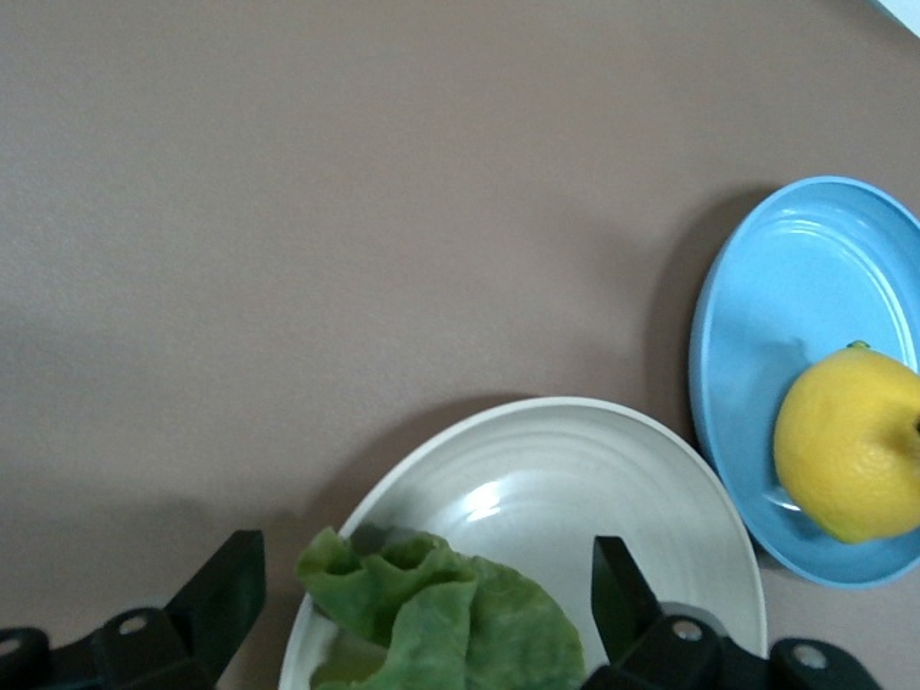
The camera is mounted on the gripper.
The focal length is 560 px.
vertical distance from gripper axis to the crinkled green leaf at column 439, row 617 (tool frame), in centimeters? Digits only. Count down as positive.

2.1

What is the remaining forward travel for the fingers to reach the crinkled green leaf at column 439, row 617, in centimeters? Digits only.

0.6

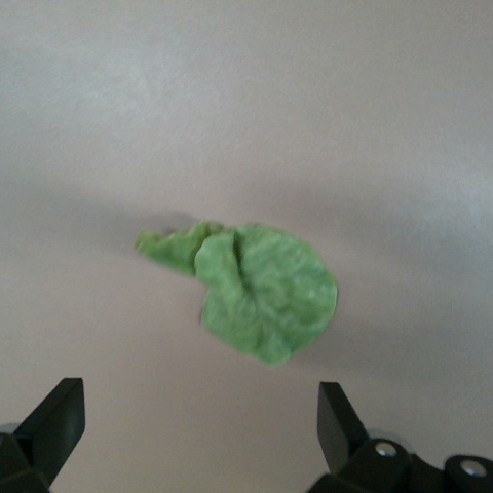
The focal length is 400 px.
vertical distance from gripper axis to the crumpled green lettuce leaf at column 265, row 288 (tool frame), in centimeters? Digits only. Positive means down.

-2.4

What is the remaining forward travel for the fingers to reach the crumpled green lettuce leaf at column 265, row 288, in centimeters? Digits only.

13.1

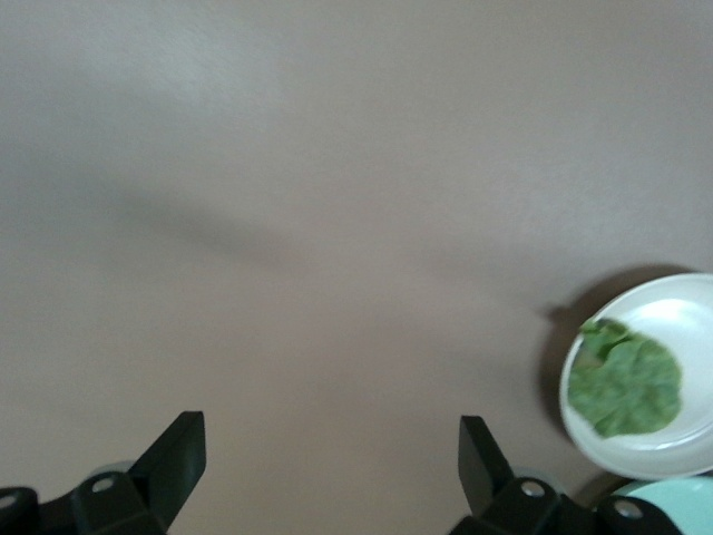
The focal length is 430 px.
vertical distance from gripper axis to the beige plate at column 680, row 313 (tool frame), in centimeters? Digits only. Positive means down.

-0.6

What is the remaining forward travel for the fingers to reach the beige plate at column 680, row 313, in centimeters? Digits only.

22.0

